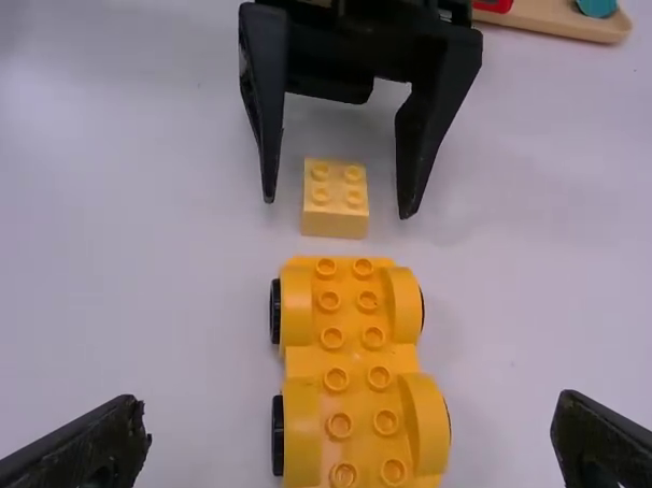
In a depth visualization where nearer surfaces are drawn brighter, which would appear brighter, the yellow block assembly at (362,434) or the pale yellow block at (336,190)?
The yellow block assembly

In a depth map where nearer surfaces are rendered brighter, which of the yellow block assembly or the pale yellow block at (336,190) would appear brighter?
The yellow block assembly

